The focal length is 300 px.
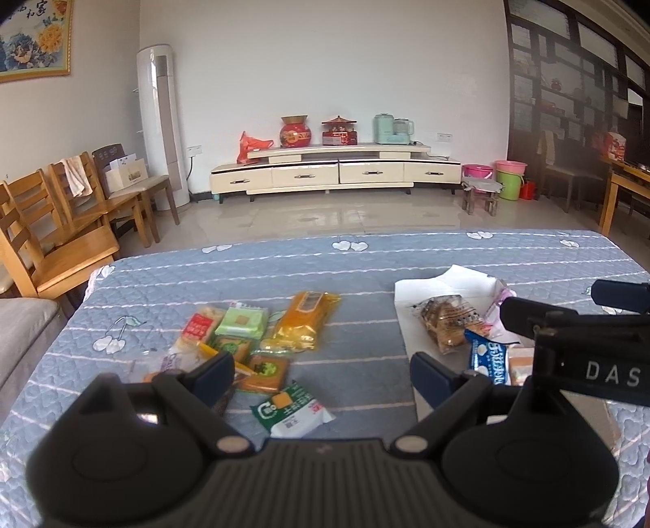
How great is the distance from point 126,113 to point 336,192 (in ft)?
6.82

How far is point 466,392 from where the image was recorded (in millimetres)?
80

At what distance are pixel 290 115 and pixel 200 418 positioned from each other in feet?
9.10

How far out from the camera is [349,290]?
0.46 m

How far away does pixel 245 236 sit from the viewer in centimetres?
192.7

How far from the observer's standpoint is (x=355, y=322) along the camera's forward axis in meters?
0.39

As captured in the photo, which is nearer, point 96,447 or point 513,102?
point 96,447

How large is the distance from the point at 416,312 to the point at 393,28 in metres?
2.84

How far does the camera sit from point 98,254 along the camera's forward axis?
79.8 cm

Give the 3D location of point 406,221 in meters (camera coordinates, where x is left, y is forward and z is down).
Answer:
(-0.574, 2.031, -0.441)

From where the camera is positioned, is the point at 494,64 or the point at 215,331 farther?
the point at 494,64

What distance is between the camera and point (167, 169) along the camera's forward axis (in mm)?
2280

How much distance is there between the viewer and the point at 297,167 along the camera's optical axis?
2.41m

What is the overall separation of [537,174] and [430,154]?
4.120 ft

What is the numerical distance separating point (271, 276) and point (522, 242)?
1.775ft

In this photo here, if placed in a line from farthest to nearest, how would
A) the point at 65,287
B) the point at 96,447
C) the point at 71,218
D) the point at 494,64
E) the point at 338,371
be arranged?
the point at 494,64 > the point at 71,218 > the point at 65,287 > the point at 338,371 > the point at 96,447

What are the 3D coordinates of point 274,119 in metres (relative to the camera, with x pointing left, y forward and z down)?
(0.441, 2.389, -1.461)

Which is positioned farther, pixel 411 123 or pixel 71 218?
pixel 411 123

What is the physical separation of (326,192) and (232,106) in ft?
3.91

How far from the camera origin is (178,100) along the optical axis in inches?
86.90

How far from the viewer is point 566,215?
2.15m

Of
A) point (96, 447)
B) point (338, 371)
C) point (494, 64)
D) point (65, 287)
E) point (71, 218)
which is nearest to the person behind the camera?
point (96, 447)

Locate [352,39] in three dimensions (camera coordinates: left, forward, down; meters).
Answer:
(-0.246, 2.004, -2.136)
